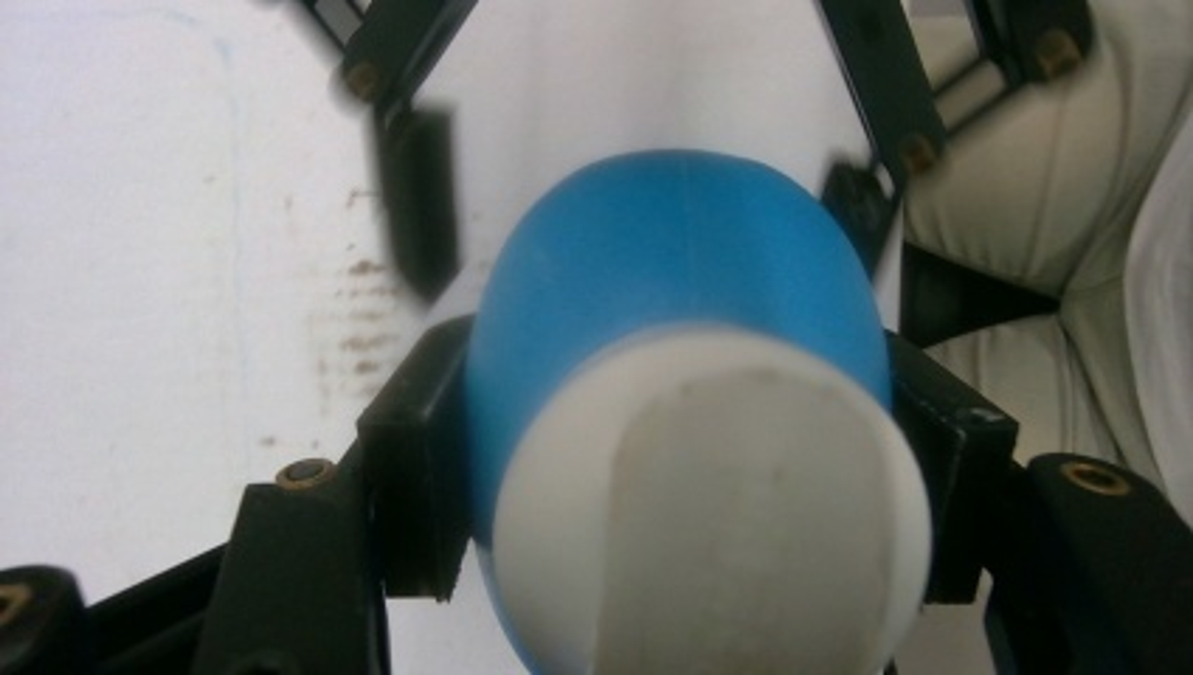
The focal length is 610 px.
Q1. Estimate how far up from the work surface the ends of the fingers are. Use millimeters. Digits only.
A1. 161

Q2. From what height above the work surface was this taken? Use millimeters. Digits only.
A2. 274

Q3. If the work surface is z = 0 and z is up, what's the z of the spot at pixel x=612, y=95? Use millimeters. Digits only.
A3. 0

